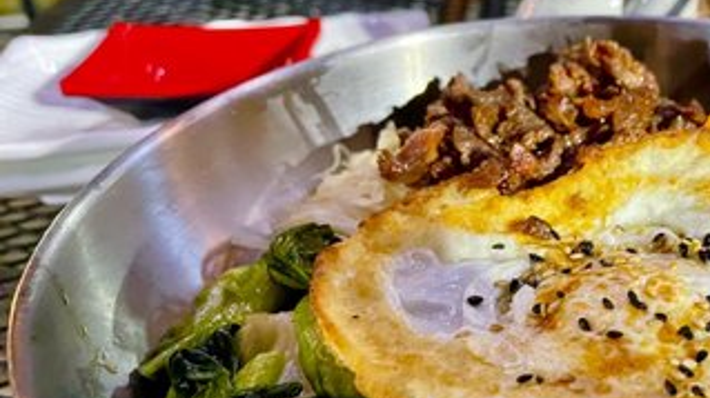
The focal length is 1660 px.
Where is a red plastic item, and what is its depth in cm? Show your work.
Pixel: (185, 58)
Edge pixels: (61, 81), (314, 41)
Size in pixels = sqrt((314 - 61)^2 + (81 - 41)^2) = 256 px
Physical size: about 7.0 cm
Distance = focal length * physical size / size in pixels = 1660 * 7.0 / 256 = 45.4 cm
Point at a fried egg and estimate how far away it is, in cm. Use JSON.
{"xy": [610, 292], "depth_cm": 31.3}
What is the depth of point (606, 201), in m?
0.35
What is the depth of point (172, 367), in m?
0.33
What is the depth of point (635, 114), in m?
0.38
